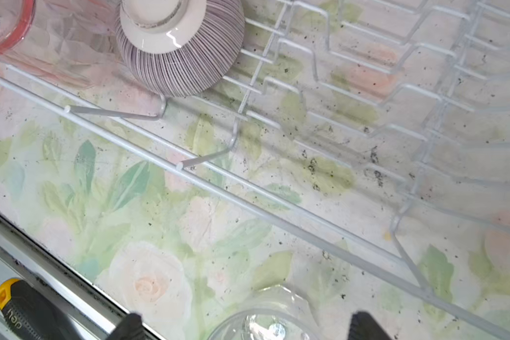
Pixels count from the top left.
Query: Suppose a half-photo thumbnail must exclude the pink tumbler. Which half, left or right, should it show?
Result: Right
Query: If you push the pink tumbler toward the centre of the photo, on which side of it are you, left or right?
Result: Left
